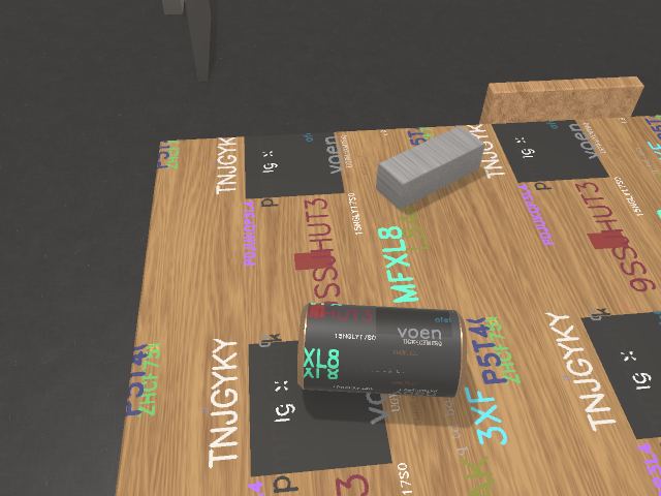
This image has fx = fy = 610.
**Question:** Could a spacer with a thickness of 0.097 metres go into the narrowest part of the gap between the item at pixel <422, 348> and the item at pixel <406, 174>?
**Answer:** Yes

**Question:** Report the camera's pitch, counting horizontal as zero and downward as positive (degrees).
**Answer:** 48

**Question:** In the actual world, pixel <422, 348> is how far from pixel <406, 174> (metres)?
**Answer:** 0.221

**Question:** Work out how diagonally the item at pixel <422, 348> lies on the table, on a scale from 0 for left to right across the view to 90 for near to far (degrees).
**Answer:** 3

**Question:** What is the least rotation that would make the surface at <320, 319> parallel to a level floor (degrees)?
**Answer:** 3

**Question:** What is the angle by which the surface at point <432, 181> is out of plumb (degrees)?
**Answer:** 0

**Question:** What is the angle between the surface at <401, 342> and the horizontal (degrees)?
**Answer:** 23

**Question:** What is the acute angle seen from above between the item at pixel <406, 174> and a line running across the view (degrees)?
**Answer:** 35

